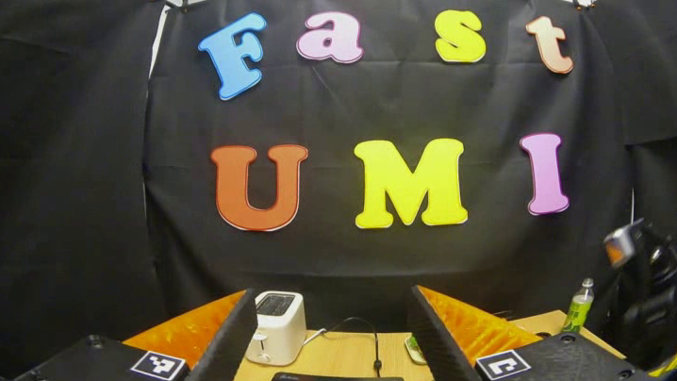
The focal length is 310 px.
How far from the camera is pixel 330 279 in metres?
0.926

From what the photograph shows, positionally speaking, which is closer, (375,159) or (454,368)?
(454,368)

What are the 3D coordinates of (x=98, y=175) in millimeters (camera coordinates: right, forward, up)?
(-745, 718, 29)

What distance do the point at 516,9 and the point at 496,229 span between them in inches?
38.99

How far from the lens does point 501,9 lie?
0.863m

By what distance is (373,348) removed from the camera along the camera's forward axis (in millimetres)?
756

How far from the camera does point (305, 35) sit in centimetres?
93.6

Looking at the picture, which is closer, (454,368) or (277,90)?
(454,368)

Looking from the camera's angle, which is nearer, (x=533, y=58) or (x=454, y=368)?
(x=454, y=368)

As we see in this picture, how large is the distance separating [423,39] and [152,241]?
4.133 feet

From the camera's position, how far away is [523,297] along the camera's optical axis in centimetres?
86.7

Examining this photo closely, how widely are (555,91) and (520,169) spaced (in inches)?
15.75

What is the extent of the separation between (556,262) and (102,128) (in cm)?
161.9

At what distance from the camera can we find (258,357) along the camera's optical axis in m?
0.610

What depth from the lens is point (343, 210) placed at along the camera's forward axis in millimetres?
938

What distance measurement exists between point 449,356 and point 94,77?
1.107 metres

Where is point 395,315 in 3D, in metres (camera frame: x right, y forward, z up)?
(0.186, 0.909, -0.473)

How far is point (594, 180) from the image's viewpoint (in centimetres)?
82.5

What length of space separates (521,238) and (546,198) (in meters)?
0.174

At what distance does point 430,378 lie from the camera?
0.579m

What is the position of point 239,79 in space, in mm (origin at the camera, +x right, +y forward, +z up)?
(-352, 948, 434)
